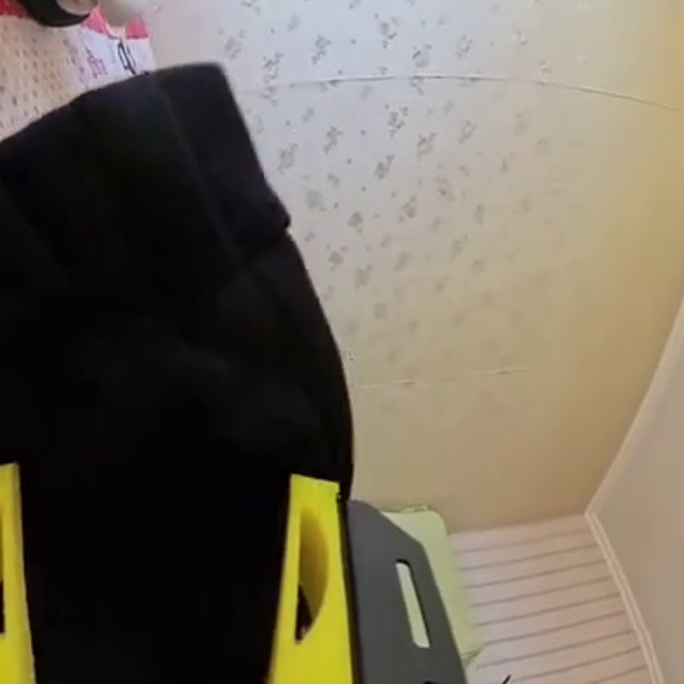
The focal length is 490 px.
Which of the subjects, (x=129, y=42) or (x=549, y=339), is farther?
(x=549, y=339)

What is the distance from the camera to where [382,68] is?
67.24 inches

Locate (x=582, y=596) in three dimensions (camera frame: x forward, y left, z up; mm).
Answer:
(2859, -1704, -1477)

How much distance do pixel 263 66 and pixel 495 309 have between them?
1.395 metres

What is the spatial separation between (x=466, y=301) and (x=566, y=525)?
2.055 meters

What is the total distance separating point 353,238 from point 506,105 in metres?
0.824

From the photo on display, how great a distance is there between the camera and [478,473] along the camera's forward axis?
9.529 feet

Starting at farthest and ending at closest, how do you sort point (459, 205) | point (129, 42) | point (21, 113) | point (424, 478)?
1. point (424, 478)
2. point (459, 205)
3. point (129, 42)
4. point (21, 113)

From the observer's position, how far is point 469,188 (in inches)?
78.63

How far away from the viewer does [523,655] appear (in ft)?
8.275

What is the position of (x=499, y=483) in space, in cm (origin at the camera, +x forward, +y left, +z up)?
(300.3, -101.6, -80.8)

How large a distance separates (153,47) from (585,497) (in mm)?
3547

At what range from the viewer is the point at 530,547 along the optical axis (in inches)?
123.85

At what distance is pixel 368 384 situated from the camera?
2.385 metres

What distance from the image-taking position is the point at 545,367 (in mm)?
2561

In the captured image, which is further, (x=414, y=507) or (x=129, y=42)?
(x=414, y=507)

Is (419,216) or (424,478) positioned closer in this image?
(419,216)

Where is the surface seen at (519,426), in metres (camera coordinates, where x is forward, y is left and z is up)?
(2.759, -1.020, -0.415)

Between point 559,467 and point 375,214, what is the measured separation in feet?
6.739

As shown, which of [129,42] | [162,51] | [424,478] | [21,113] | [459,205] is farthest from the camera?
[424,478]

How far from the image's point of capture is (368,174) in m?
1.882

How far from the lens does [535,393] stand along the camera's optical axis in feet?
8.685

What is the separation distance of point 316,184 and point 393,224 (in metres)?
0.344
